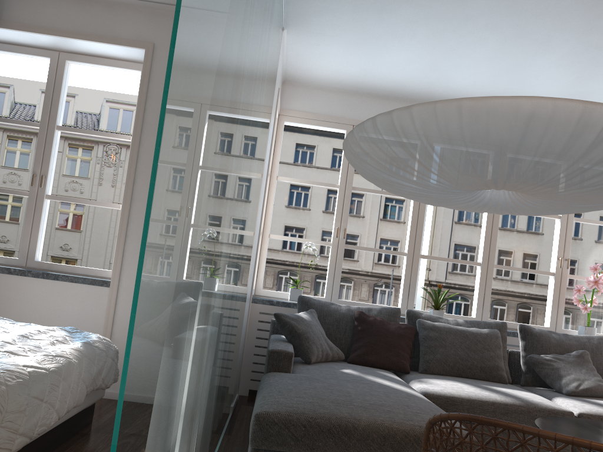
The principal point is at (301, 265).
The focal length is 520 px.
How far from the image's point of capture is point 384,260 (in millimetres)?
58421

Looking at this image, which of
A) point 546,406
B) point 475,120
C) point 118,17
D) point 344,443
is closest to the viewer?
point 475,120

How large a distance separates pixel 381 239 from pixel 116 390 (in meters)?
56.2

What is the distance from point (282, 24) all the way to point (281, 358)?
2.29m

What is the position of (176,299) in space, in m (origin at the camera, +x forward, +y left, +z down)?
(1.15, 0.28, 0.08)

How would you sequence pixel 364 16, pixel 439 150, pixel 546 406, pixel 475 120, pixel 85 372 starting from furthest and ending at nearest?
1. pixel 364 16
2. pixel 546 406
3. pixel 85 372
4. pixel 439 150
5. pixel 475 120

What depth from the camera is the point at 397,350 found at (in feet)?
12.4

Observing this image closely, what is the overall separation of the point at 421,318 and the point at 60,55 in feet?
11.2

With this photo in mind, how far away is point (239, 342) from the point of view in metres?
3.54

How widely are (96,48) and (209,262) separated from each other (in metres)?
3.00

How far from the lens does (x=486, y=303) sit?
4.72 meters

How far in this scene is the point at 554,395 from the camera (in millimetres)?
3606

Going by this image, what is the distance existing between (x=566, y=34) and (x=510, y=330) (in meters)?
2.45

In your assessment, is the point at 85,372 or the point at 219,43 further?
the point at 85,372

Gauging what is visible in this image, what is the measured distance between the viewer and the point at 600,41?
340cm

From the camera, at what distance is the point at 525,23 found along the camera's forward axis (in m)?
3.31

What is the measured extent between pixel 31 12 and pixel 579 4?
3.63 m

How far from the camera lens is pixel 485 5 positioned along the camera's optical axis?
3.18m

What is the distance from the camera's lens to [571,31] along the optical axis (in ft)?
10.9

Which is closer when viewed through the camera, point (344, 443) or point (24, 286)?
point (344, 443)

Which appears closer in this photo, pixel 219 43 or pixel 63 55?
pixel 219 43

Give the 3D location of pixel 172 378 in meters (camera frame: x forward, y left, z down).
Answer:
(1.23, 0.31, 0.27)

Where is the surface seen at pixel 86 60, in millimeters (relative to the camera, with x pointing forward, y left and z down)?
(3955, 1630, -1552)
